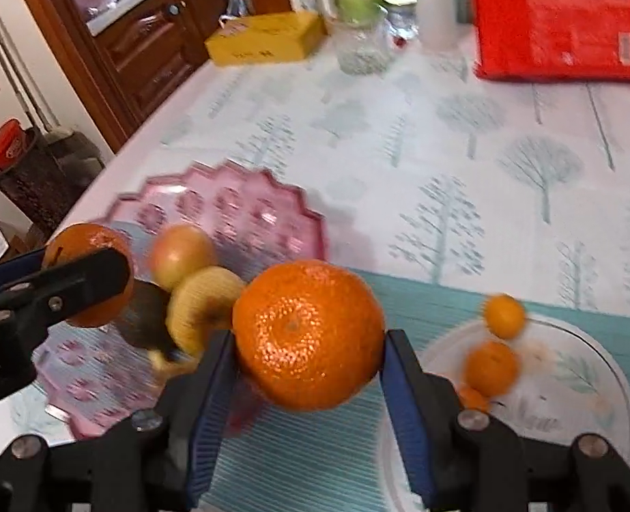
### How distant is point (435, 459) from the round white printed placemat at (579, 375), in m?
Approximately 0.28 m.

### How far is the round white printed placemat at (579, 375) from me, looking through this camera, in m?
Approximately 0.27 m.

### Quick one: depth of point (288, 50), in m?
Approximately 0.60 m.

### How far away does point (474, 53) sit from the point where this was shot, in m?
Approximately 0.54 m.

### Is it point (132, 219) or point (55, 85) that's farther from the camera?
Point (55, 85).

### What's the spatial distance between point (132, 219) and point (41, 78), in m?
Approximately 1.24 m.

### Give the depth of point (435, 459) relative to the camera. Use m.
Approximately 0.07 m.

### Estimate the distance between the camera and point (41, 78). Use m.
Approximately 1.15 m.

